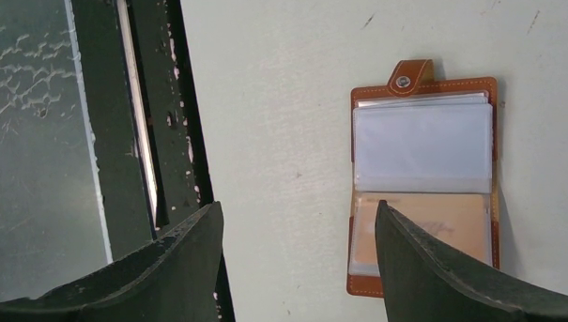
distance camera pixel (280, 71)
13.6 inches.
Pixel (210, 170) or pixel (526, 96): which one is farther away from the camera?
Pixel (210, 170).
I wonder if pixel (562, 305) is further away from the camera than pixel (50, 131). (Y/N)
N.
